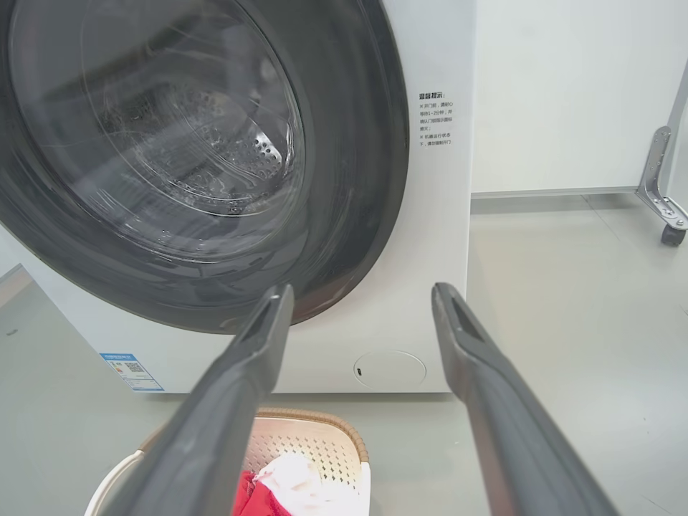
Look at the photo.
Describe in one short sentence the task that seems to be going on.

A gripper seems to be handling laundry at a washing machine.

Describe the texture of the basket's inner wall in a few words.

Rows of small holes

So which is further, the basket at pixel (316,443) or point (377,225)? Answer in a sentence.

In this photo, of the basket at pixel (316,443) and point (377,225), the more distant one is the basket at pixel (316,443).

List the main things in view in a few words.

Front-loading machine, basket, red and white cloth, gripper fingers, caster wheel

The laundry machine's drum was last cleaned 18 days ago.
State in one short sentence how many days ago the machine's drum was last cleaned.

The drum was last cleaned 18 days ago.

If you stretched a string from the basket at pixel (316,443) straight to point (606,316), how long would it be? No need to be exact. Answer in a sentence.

Taking depth into account, the basket at pixel (316,443) and point (606,316) are 623 mm apart.

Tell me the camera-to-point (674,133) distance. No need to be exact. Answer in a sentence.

In this image, the depth of point (674,133) is roughly 814 mm.

